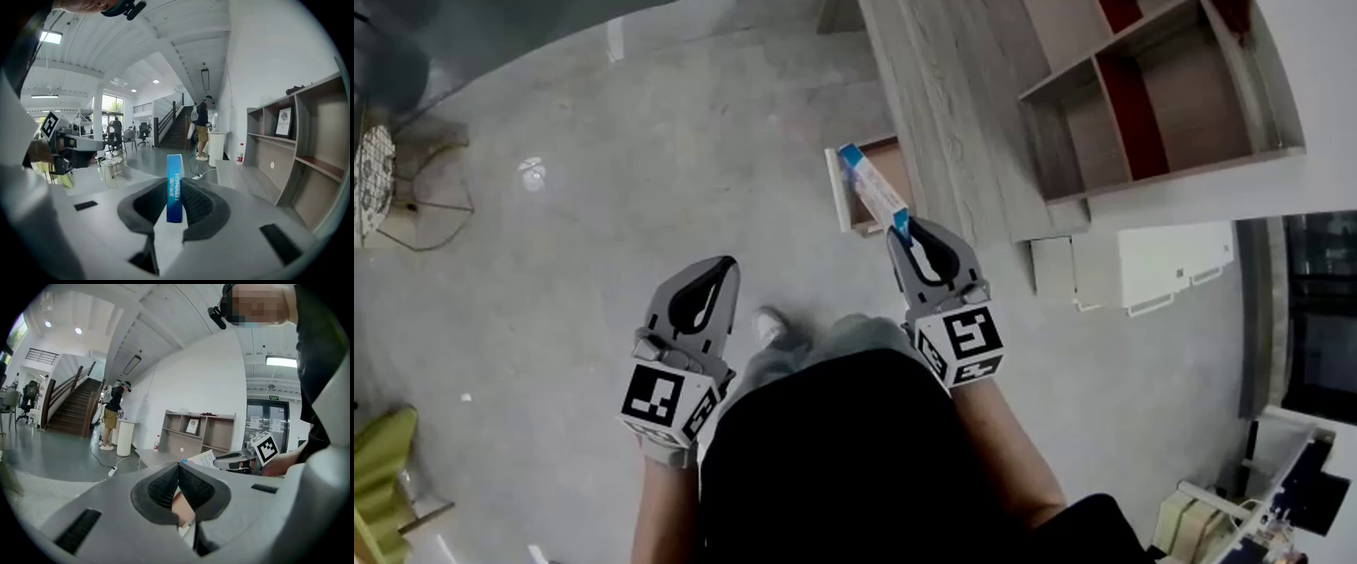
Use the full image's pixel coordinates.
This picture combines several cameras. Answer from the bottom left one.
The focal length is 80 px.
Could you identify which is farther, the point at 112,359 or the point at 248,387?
the point at 248,387

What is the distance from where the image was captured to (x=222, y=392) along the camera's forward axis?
0.80 meters

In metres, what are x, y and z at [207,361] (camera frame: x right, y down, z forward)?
(0.449, -0.876, 0.977)

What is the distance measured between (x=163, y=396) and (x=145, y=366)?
5.738 feet

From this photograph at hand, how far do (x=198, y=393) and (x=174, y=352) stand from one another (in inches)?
54.46

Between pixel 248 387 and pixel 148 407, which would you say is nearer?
pixel 148 407

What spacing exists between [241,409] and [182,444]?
2.487ft

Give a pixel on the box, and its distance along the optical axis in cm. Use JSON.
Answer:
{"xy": [202, 459], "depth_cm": 23.9}

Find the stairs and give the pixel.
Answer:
(73,407)

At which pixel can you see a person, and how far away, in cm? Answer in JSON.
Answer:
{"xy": [115, 412], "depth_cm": 140.3}

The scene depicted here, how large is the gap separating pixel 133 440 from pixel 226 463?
224.5 cm

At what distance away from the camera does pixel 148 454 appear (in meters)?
0.90

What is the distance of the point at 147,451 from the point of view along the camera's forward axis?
3.188 ft

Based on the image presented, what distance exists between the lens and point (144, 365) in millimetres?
2254

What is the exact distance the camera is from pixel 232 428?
67.6 cm

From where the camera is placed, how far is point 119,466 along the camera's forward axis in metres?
1.04

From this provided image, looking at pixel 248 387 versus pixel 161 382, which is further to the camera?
pixel 248 387

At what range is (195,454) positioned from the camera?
887 millimetres

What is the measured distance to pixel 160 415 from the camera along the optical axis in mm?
1424

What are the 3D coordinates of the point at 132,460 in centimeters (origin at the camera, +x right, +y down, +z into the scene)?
(-80.3, 71.2, 134.4)
